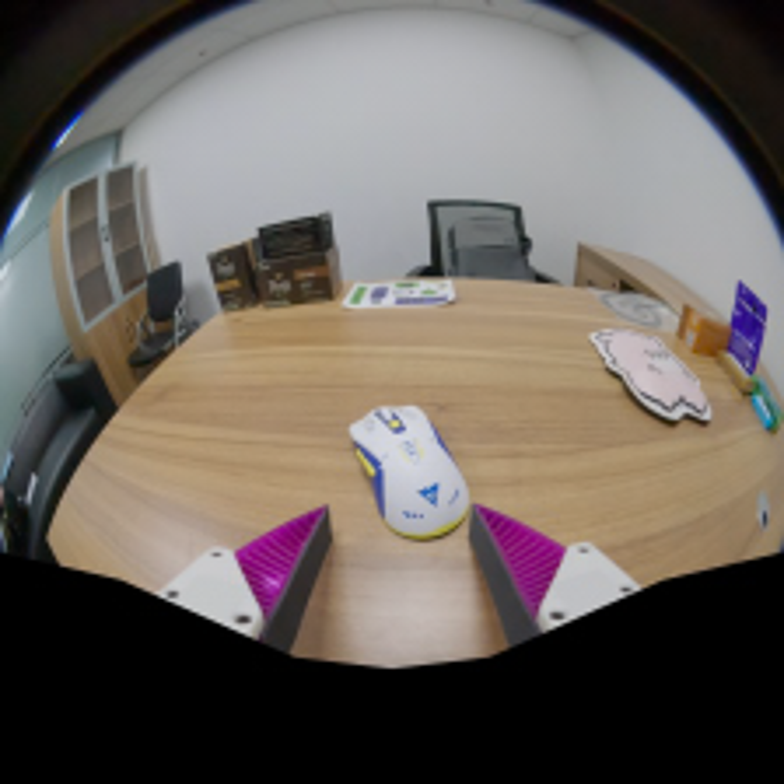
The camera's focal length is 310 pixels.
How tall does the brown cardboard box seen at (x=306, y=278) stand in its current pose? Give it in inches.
3.5
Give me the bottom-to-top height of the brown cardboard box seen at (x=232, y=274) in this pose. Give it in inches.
5.4
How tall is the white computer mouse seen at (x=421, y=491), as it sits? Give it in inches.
1.4
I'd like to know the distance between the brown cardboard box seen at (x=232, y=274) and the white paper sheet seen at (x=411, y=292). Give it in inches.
14.7
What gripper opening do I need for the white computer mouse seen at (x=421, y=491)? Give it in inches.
2.2
